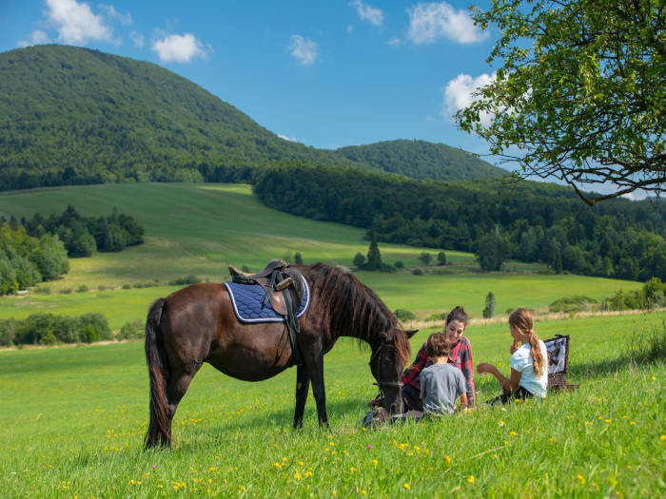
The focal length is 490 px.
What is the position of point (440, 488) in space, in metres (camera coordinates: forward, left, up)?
(2.91, -0.64, -1.41)

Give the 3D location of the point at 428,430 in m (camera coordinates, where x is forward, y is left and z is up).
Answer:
(4.60, -0.89, -1.68)

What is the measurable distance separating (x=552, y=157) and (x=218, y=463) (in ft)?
27.0

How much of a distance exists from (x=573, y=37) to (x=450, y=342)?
7179 mm

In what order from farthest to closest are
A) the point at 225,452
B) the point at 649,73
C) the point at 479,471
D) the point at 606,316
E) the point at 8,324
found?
the point at 8,324 → the point at 606,316 → the point at 649,73 → the point at 225,452 → the point at 479,471

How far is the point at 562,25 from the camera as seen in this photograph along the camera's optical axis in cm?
944

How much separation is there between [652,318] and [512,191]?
14.0 m

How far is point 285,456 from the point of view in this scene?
14.0 feet

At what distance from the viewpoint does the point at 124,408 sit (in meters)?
18.5

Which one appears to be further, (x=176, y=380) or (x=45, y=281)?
(x=45, y=281)

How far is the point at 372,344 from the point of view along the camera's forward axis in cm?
685

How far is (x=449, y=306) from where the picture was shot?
198 feet

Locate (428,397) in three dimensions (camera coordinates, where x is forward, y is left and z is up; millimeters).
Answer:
(5672, -1098, -1705)

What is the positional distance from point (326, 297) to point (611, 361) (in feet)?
20.3

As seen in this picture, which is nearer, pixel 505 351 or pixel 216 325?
pixel 216 325

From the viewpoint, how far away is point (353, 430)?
5352mm

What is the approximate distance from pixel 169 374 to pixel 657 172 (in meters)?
9.29

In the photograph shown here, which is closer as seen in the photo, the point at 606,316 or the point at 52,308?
the point at 606,316

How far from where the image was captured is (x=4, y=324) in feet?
158

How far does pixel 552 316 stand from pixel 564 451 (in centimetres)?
3418

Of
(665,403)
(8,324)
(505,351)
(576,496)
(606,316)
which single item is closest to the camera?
(576,496)

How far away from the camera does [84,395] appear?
23.3 meters

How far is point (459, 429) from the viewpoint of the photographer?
14.2 feet
